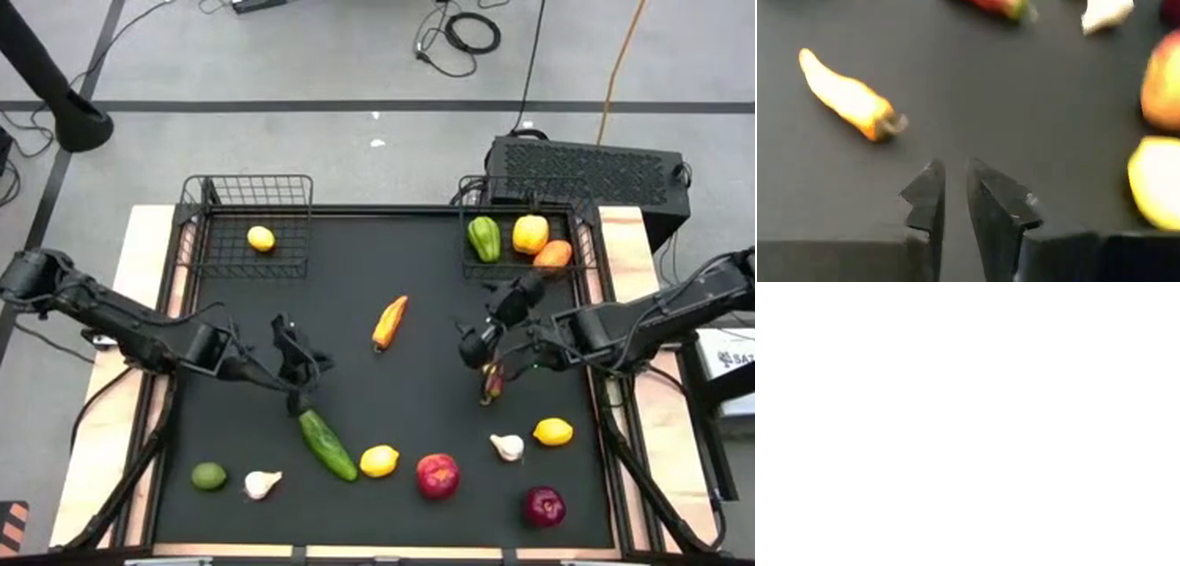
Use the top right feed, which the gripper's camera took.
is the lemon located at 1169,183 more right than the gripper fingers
Yes
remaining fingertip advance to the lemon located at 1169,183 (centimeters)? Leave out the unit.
7.8
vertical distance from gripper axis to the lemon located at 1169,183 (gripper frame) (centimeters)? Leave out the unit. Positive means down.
5.1
